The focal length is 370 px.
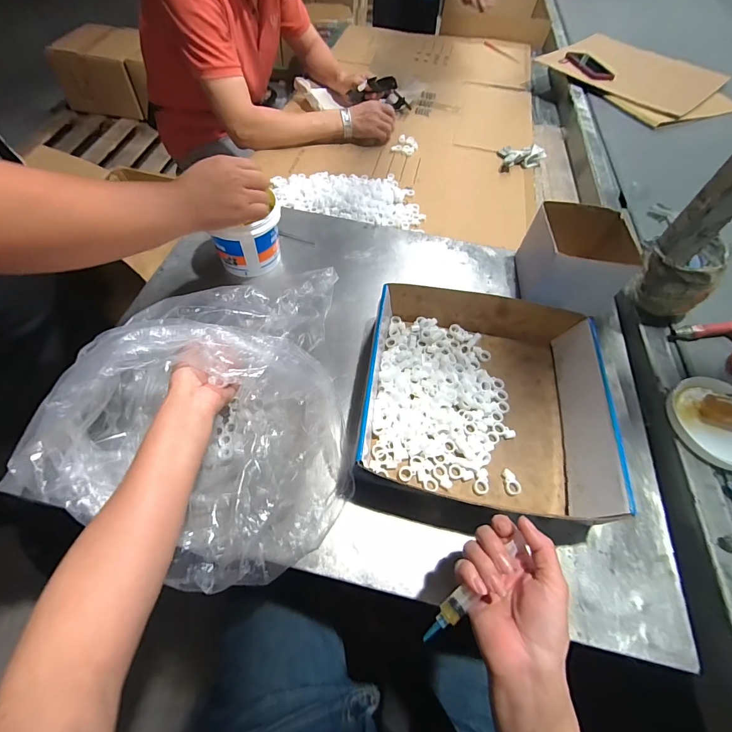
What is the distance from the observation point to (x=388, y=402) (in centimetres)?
50.4

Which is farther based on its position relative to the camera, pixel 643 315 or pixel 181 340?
pixel 643 315

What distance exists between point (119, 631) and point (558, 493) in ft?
1.562

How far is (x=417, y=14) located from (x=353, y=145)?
166.2cm

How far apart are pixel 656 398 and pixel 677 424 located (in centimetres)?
5.3

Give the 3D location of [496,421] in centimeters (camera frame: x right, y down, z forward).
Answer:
(18.1, 7.6, 52.5)

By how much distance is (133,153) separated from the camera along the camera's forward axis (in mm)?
2032

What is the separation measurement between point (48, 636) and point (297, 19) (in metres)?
1.448

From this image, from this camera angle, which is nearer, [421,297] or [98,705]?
[98,705]

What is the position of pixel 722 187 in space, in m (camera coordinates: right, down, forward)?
(0.488, -0.246, 0.505)

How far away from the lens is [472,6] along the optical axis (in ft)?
5.006

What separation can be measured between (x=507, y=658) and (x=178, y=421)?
13.67 inches

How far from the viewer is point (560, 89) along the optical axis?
126.0 cm

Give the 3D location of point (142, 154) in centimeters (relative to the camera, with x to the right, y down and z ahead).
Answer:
(-126.3, -119.9, 201.4)

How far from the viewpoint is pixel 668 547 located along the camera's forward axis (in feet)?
1.548

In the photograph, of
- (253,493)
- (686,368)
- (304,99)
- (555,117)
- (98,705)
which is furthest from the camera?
(555,117)

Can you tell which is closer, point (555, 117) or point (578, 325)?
point (578, 325)

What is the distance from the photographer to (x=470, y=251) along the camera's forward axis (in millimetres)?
730

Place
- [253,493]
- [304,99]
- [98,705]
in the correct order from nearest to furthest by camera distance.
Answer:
[98,705] → [253,493] → [304,99]

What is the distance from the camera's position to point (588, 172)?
92.6cm

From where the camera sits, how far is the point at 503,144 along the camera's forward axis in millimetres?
1005

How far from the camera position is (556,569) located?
1.087ft

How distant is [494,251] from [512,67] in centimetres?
111.8
